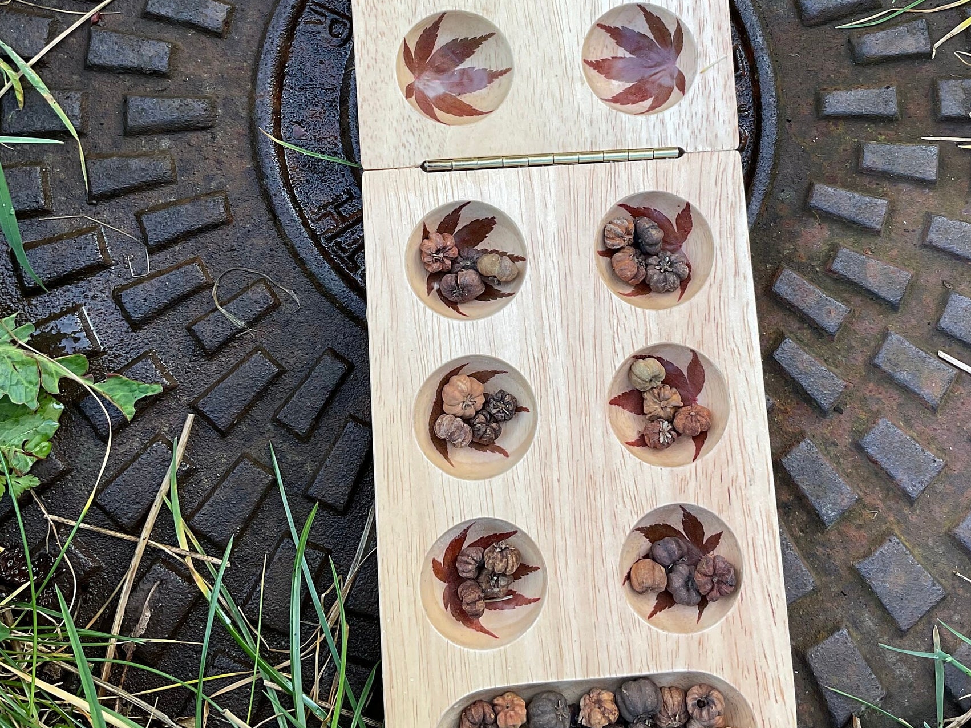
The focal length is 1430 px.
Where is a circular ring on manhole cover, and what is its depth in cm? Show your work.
Position in the image: (330, 116)
Opposite edges: (255, 125), (775, 98)
Span in pixels = √((775 - 255)² + (125 - 98)²) = 521 px
True span ≈ 18.7 cm
Depth = focal length · true span / span in pixels = 1430 · 18.7 / 521 = 51.3 cm
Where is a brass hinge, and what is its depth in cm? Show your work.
Position in the image: (554, 160)
Opposite edges: (424, 166), (681, 152)
Span in pixels = √((681 - 424)² + (166 - 152)²) = 257 px
True span ≈ 8.8 cm
Depth = focal length · true span / span in pixels = 1430 · 8.8 / 257 = 49.0 cm
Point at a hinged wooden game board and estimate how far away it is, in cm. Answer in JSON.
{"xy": [531, 177], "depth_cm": 48.4}
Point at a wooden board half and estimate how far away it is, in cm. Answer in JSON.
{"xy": [571, 498], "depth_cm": 47.8}
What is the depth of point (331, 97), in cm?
51.5
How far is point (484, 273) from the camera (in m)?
0.483
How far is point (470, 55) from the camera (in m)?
0.496
